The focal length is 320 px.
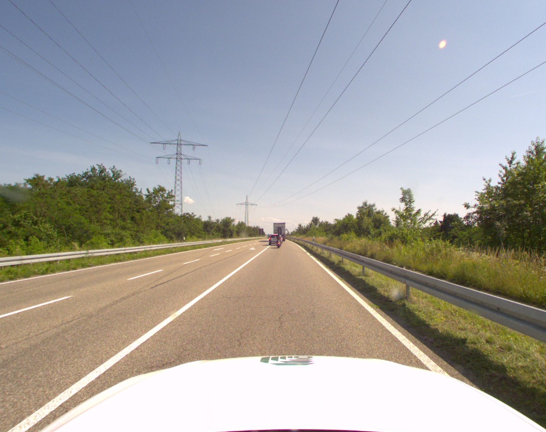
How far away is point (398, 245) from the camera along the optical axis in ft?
61.7

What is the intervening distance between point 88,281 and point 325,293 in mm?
8017

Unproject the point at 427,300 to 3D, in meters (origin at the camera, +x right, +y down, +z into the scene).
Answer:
(3.26, 1.77, 6.62)

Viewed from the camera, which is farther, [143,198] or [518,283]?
[143,198]

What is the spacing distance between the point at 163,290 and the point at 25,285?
4898 mm

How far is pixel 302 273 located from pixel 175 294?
5330 millimetres

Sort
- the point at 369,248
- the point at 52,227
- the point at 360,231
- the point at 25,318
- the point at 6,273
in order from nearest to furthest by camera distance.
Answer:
the point at 25,318 < the point at 6,273 < the point at 369,248 < the point at 52,227 < the point at 360,231

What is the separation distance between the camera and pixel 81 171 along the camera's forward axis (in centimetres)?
4400

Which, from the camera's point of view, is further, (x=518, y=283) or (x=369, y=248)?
(x=369, y=248)

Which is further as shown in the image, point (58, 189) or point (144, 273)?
point (58, 189)

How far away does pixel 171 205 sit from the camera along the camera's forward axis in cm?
4758

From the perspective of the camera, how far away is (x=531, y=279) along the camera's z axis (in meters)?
7.72

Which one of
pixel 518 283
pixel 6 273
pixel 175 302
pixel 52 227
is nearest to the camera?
pixel 175 302

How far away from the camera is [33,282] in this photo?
421 inches

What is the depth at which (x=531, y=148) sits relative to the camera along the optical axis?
19.7 m

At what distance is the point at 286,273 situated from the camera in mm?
11865

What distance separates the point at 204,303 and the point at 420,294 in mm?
5008

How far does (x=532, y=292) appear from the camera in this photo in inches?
294

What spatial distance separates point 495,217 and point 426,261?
759 cm

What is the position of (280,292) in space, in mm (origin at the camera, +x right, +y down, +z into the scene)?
(185, 1938, 8160)

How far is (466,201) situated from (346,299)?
1622 cm

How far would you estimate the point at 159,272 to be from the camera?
13.1 meters

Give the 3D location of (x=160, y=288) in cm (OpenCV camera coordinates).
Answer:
(-316, 202, 903)
